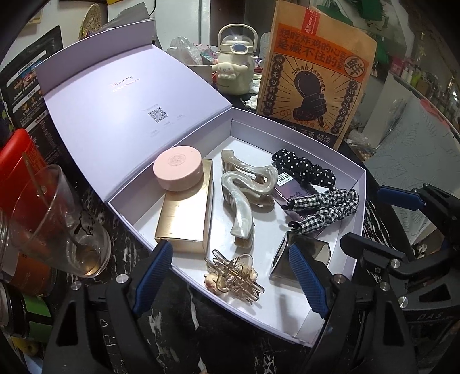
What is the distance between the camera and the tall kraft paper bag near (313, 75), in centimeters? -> 18.0 cm
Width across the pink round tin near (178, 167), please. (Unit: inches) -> 1.9 in
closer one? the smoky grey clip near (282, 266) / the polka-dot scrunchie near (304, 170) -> The smoky grey clip
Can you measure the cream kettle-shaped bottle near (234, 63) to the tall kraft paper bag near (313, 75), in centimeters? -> 22.0 cm
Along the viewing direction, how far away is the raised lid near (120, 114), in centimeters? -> 16.4 cm
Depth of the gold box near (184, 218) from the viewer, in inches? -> 6.0 in
